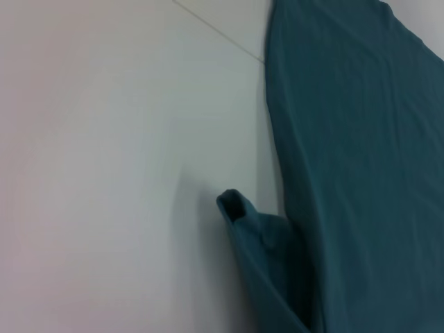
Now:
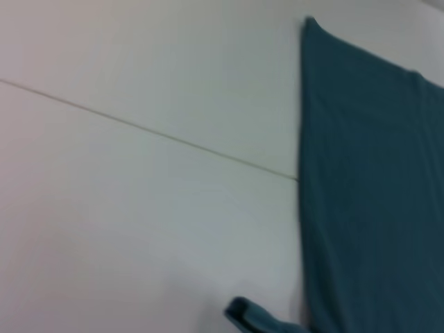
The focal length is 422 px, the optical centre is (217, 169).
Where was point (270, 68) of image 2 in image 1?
out of view
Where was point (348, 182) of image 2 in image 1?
[314, 82]
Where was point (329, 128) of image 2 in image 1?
[301, 25]
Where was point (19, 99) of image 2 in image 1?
out of view
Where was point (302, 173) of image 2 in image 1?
[270, 58]
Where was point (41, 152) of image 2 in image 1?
out of view
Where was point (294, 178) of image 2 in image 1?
[261, 60]
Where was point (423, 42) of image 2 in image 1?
out of view
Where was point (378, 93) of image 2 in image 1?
[351, 11]
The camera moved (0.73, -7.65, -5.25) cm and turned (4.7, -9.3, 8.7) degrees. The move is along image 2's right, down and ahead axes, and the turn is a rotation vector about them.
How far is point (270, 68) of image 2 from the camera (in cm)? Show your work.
In image 1: out of view, so can't triangulate
Estimated depth ≈ 48.1 cm
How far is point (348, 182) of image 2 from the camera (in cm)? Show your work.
In image 1: (314, 82)
Lens distortion: small
Corrected for the turn = (314, 82) rotated by (-4.7, 9.3, -8.7) degrees = (375, 95)
Parallax in y = 95 − 182 = -87 px
Pixels from centre = 95 − 169 = -74 px
Depth = (focal length × move down − pixels from centre × move ahead) ÷ parallax = (422 × (-7.65) − (-74) × (-5.25)) ÷ (-87) = (-3228.3 − 388.5) ÷ (-87) = -3616.8 ÷ (-87) = 41.6 cm
